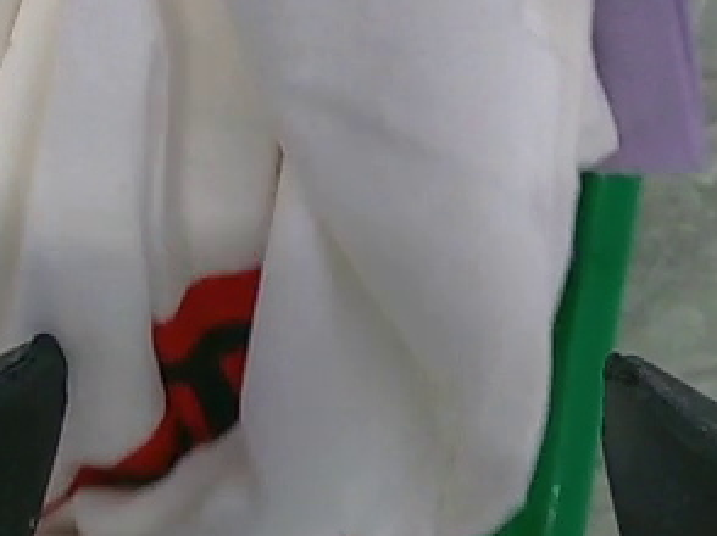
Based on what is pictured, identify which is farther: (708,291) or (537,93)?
(708,291)

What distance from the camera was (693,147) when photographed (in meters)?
0.199

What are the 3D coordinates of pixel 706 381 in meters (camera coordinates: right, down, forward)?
(0.106, 0.035, 0.290)

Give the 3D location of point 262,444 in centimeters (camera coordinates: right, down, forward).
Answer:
(-1.7, 3.0, 16.5)

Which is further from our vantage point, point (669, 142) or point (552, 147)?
point (669, 142)

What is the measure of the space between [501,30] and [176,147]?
0.056 metres

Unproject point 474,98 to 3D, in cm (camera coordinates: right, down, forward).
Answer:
(1.8, -2.7, 15.1)

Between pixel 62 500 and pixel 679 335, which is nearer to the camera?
pixel 62 500

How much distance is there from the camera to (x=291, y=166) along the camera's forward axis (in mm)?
153

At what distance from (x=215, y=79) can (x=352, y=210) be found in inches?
1.22

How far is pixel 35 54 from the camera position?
145 mm

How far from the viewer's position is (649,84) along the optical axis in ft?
0.648

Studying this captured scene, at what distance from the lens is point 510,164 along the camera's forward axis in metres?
0.157

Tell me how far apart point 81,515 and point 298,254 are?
2.42 inches

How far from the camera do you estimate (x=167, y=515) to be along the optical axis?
16.9 cm

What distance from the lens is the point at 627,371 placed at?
13.7 cm

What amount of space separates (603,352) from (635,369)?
0.293 feet

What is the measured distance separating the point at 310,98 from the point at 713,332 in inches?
7.42

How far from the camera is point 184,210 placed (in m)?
0.160

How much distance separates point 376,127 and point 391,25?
0.051 ft

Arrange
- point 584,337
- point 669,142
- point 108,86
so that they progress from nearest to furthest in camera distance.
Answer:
point 108,86, point 669,142, point 584,337

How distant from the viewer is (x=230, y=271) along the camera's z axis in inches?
6.54

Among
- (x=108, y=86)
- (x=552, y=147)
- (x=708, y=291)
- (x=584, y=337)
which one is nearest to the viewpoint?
(x=108, y=86)
